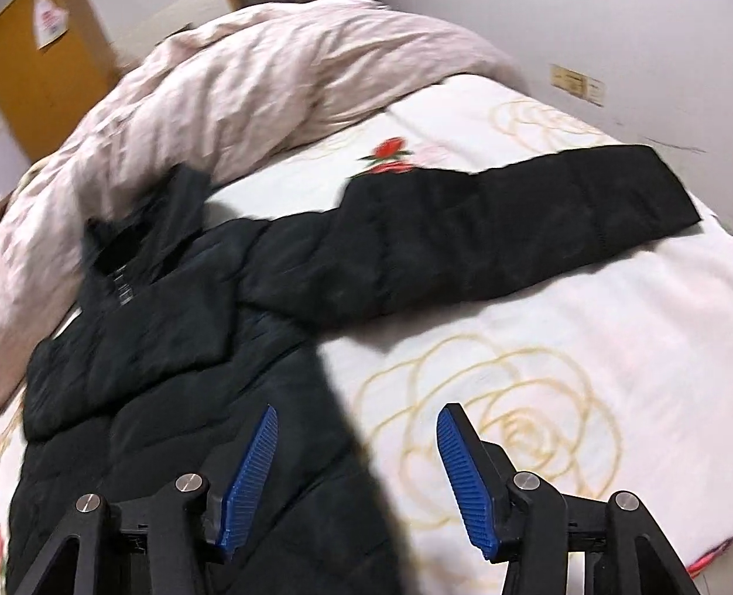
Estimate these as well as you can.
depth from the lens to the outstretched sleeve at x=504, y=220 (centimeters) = 29.4
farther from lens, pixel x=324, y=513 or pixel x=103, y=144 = pixel x=103, y=144
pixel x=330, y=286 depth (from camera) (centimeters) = 29.1
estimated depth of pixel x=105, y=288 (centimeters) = 42.7
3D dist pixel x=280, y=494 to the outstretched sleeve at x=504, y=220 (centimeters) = 27.6
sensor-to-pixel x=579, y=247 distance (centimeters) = 25.6
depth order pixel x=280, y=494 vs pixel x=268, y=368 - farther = pixel x=268, y=368
